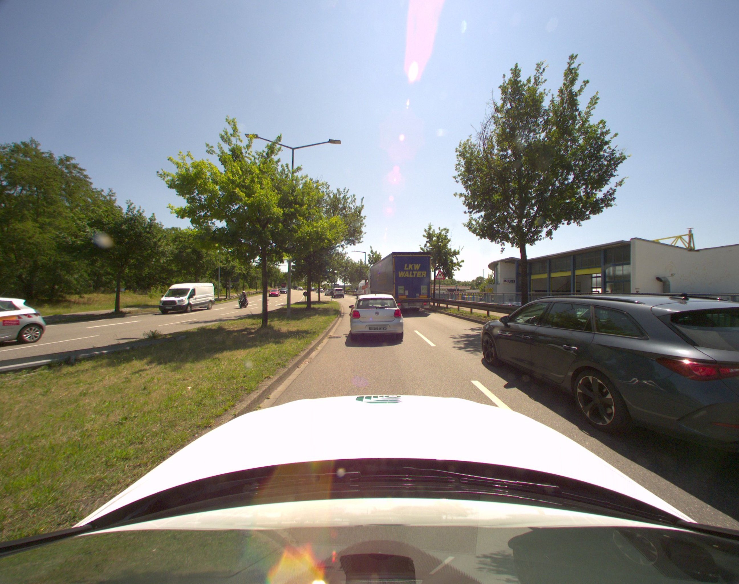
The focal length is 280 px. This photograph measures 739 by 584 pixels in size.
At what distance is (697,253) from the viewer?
2145cm

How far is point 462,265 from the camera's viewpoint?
23.3m

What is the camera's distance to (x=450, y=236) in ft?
73.5

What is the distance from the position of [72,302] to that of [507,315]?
38.7 meters

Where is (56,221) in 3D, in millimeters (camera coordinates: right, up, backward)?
(-27253, 5826, -23642)

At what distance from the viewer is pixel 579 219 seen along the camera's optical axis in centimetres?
990

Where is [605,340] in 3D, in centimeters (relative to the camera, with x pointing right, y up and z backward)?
(243, -53, -292)

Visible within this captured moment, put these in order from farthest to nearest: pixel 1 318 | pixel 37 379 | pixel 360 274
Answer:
pixel 360 274 → pixel 1 318 → pixel 37 379

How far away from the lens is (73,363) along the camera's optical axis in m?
5.72

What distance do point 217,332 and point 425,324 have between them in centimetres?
818

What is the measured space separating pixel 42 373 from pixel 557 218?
46.8 ft

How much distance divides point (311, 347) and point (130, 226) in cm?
2122

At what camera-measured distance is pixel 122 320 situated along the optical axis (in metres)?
17.4

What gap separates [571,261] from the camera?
2692cm

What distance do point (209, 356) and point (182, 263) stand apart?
93.9ft

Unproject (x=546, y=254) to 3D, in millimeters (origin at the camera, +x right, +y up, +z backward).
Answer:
(18071, 3704, -29118)

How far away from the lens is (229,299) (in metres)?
41.3

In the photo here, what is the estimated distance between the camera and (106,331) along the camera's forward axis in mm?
12075

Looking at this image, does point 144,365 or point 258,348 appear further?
point 258,348

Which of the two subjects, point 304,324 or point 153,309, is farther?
point 153,309

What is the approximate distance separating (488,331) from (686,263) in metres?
26.8

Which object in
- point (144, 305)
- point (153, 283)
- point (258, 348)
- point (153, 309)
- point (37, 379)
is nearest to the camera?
point (37, 379)

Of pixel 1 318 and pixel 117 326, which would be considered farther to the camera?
pixel 117 326
